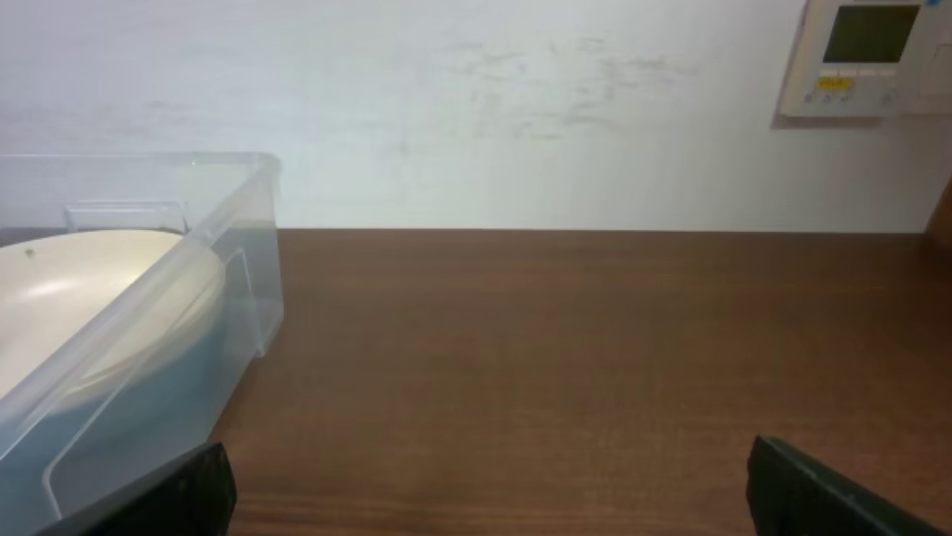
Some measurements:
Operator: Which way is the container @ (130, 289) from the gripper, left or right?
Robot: Left.
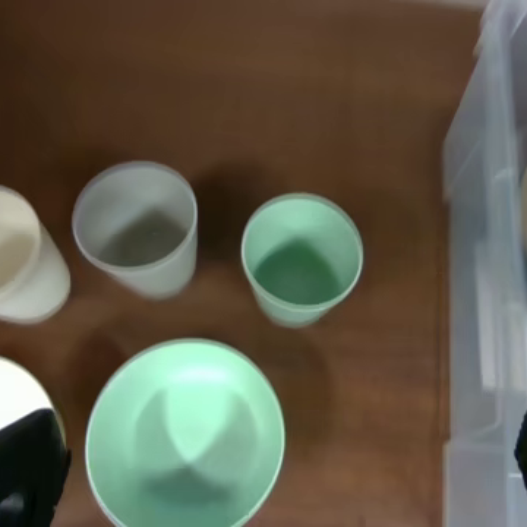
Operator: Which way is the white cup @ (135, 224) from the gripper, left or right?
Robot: Left.
